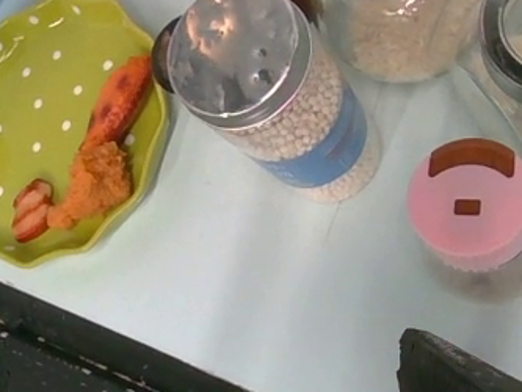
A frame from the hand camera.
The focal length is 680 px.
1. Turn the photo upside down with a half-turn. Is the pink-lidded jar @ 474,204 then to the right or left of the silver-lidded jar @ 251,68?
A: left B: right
A: left
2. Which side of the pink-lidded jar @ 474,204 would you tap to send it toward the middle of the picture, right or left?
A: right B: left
A: right
